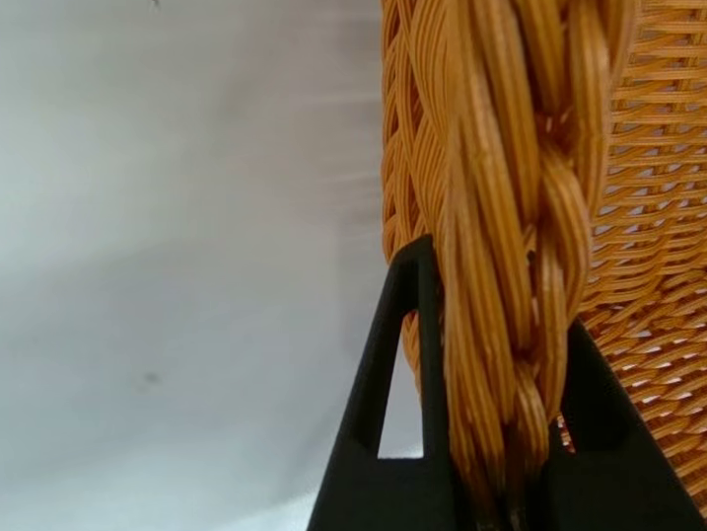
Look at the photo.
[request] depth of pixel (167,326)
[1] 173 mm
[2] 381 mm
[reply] 1
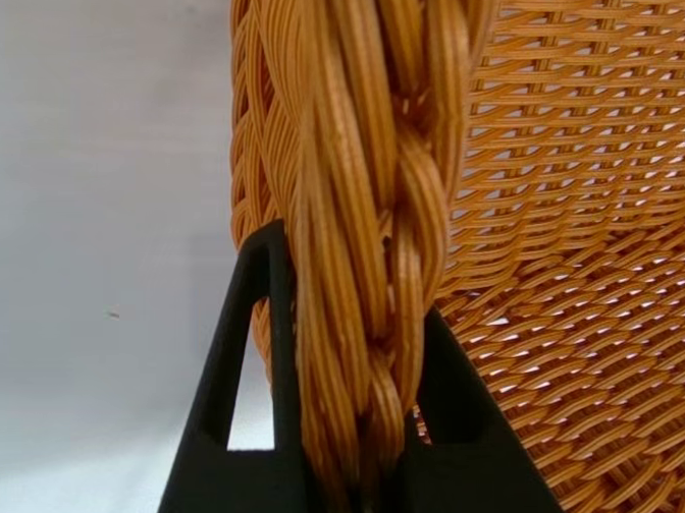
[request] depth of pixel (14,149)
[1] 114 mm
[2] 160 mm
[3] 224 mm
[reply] 2
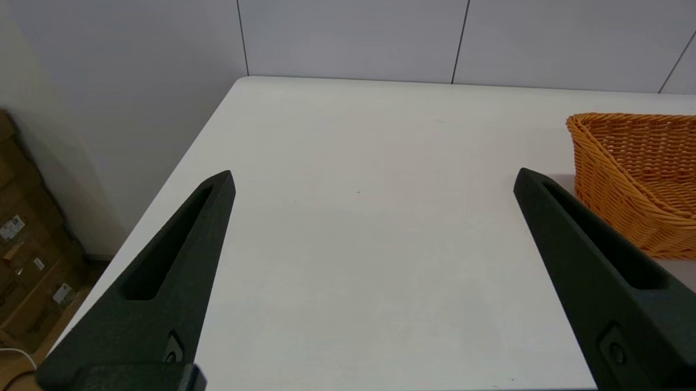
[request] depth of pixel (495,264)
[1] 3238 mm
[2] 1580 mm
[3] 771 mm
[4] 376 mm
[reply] 4
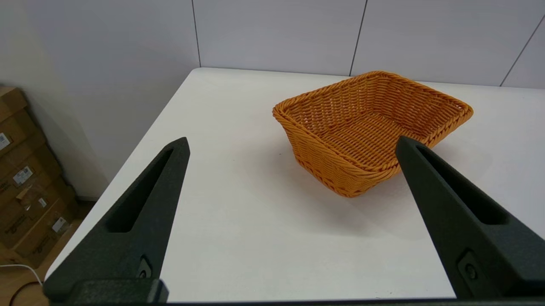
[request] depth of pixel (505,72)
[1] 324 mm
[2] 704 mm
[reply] 2
